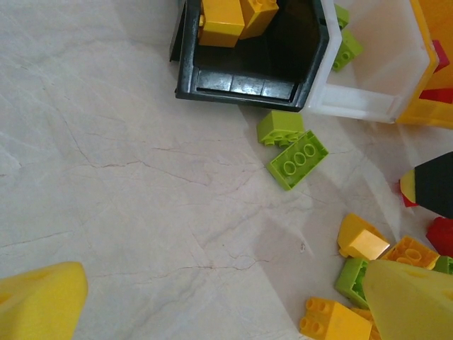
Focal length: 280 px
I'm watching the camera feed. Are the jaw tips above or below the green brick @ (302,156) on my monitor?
Below.
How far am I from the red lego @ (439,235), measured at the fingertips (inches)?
12.4
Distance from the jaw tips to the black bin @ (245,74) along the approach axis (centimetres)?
17.6
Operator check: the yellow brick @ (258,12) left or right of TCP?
right
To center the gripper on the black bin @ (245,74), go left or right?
right
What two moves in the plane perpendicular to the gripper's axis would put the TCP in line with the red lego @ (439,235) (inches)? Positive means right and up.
(9.3, -4.8)
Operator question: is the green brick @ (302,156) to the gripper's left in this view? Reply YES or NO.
NO.
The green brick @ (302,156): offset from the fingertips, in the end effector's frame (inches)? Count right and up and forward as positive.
(3.0, -1.3, 7.1)
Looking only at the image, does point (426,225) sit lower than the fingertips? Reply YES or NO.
NO.
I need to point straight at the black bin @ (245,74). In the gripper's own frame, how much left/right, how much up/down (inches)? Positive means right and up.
(0.8, 1.7)
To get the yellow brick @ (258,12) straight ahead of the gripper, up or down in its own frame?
up
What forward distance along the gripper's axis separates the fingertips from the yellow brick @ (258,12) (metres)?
0.237
